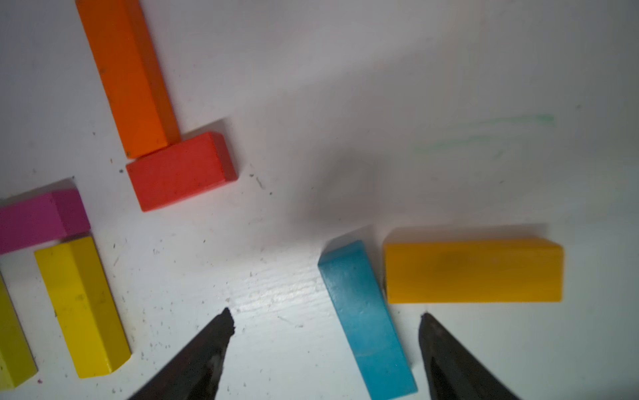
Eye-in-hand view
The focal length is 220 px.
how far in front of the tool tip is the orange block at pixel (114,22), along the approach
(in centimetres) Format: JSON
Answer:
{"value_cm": 10}
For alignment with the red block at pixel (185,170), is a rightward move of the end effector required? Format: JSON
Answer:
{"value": false}
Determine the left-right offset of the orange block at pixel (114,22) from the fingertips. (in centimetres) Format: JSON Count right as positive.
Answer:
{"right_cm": -12}
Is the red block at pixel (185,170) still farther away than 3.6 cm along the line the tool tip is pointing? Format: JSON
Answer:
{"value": true}
